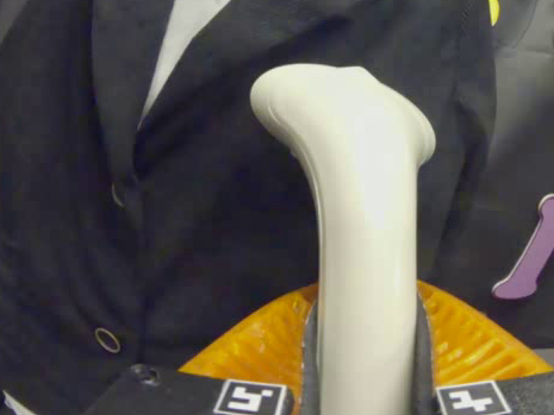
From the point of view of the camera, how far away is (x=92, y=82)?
0.748ft

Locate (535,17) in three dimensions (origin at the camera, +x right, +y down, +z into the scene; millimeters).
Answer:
(563, -474, 606)

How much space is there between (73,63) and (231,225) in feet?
0.571

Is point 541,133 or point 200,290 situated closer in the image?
point 200,290

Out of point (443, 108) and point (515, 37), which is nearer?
point (443, 108)

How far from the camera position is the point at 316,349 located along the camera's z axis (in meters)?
0.103

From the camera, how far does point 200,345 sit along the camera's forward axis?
0.230 meters

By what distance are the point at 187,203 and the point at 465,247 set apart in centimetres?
66.5

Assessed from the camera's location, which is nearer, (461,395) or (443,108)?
(461,395)

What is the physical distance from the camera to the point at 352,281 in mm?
112

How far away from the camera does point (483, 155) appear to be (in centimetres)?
23.6

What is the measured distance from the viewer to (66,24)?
0.750ft

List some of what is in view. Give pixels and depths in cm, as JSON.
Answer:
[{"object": "dark jacket", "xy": [219, 157], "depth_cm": 23.0}, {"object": "cream garment steamer", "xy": [361, 268], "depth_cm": 11.3}]

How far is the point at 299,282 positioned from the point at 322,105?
0.134 meters

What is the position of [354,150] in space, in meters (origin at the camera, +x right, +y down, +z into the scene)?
(0.026, -0.022, 0.127)

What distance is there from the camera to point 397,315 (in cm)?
10.5

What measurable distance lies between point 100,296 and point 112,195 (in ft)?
0.260

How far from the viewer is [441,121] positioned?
0.230m
